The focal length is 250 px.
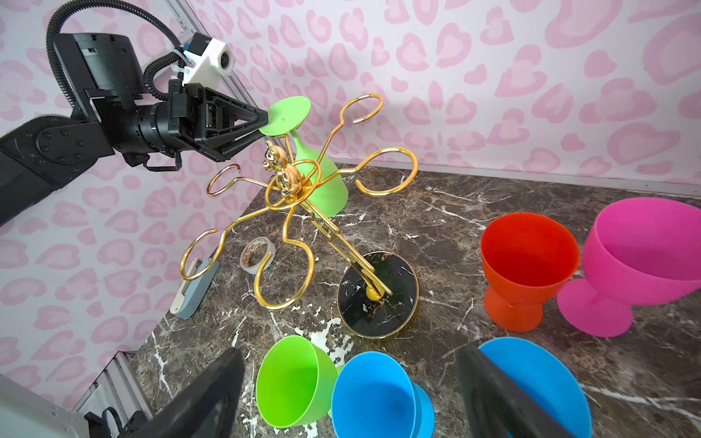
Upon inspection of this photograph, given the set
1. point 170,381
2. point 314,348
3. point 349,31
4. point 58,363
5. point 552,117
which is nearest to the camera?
point 314,348

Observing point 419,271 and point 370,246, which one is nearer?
point 419,271

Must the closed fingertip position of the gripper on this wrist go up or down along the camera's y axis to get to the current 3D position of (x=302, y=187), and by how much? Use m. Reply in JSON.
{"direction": "up", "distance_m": 0.083}

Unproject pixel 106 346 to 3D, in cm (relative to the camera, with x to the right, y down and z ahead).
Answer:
(-63.4, 31.0, 64.2)

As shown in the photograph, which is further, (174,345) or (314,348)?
(174,345)

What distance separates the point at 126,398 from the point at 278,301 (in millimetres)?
409

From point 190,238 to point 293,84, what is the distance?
528mm

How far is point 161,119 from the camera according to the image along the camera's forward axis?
0.288 m

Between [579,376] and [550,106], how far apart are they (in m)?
0.373

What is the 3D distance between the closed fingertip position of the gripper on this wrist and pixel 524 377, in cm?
25.0

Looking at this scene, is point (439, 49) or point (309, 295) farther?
point (309, 295)

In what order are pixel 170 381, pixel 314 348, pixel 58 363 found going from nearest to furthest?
pixel 314 348
pixel 170 381
pixel 58 363

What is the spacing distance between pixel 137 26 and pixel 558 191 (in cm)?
96.1

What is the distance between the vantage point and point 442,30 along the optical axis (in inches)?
15.72

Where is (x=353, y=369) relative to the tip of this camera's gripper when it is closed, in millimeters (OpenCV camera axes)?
(7, 101, 173)

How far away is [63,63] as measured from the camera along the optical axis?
0.836ft

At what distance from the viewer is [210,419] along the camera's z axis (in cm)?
7.0

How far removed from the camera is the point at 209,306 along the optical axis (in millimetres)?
623

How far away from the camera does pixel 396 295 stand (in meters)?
0.432

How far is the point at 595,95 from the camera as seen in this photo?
364 mm

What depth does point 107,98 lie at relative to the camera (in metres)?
0.289

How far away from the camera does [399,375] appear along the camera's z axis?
268mm

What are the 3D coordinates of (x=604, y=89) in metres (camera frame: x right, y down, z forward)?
(0.370, -0.177, 0.354)

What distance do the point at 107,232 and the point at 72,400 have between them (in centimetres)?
40.2

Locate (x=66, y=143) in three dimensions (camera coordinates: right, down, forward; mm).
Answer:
(-298, -77, 259)

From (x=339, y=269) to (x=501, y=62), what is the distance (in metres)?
0.450

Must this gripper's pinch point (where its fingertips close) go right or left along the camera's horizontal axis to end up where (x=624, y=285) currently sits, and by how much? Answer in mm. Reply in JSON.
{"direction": "right", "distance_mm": 258}
